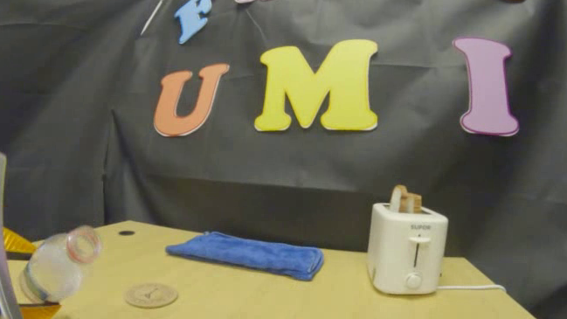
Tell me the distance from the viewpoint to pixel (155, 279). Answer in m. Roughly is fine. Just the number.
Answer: 0.46
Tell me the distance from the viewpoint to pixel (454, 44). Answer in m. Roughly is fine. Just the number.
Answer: 0.58
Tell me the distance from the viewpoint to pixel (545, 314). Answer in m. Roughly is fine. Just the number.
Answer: 0.37
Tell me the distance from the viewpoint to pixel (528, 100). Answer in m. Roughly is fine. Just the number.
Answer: 0.49
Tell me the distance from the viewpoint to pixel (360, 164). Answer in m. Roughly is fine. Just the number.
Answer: 0.70
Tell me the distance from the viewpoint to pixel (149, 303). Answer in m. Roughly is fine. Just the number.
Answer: 0.35
